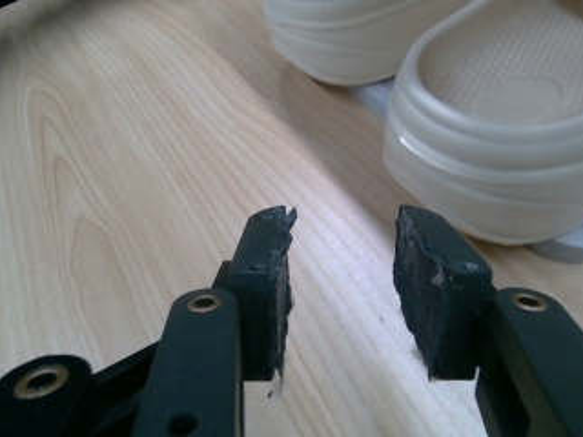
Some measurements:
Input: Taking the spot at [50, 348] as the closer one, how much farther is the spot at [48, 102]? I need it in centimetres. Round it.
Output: 11 cm
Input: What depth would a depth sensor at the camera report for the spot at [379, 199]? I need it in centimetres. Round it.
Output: 19 cm
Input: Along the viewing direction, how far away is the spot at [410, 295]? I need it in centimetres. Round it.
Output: 9 cm
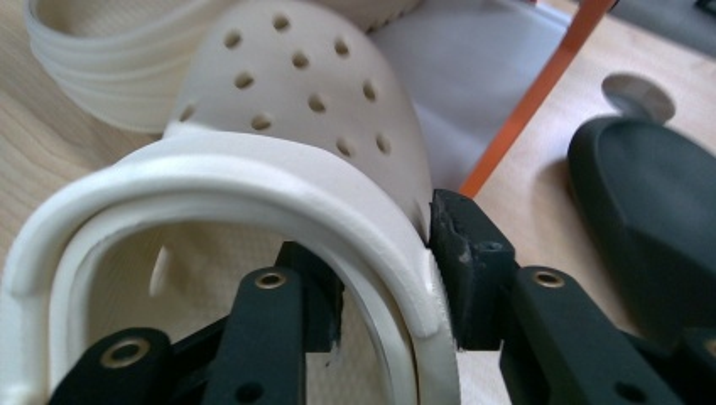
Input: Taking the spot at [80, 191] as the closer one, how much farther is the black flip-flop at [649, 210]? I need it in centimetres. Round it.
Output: 10 cm
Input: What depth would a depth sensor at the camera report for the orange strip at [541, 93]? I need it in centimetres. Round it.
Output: 14 cm
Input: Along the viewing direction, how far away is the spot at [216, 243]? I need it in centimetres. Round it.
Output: 17 cm
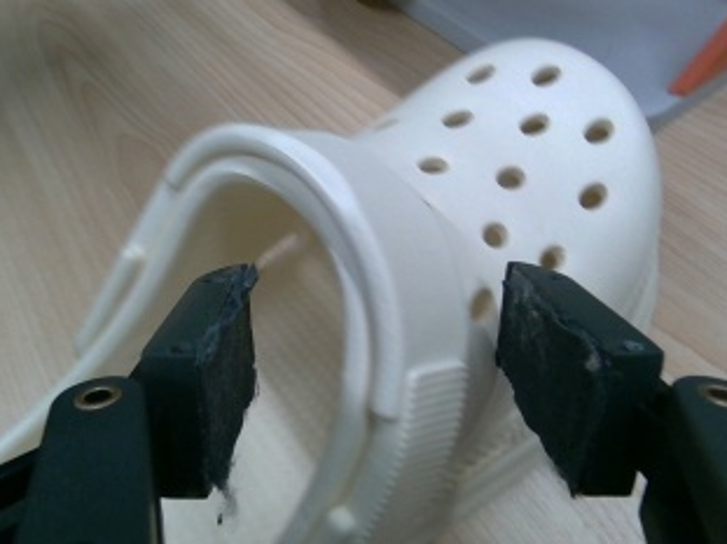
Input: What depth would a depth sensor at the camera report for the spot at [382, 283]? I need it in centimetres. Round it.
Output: 9 cm
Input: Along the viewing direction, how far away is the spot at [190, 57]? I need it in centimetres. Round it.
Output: 29 cm
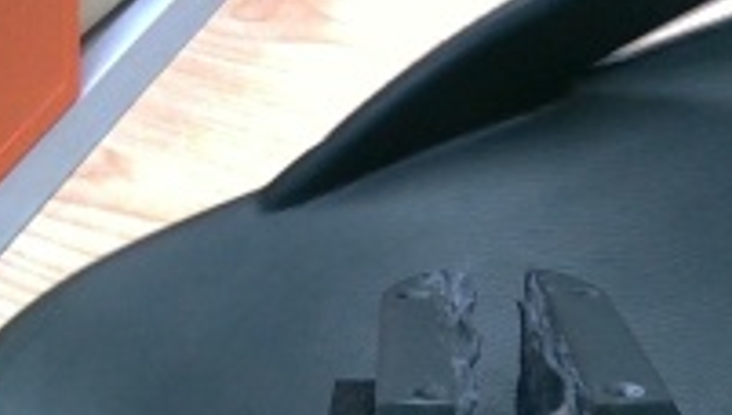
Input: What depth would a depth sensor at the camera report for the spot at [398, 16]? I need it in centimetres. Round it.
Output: 20 cm
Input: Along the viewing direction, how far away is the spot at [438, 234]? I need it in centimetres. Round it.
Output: 15 cm
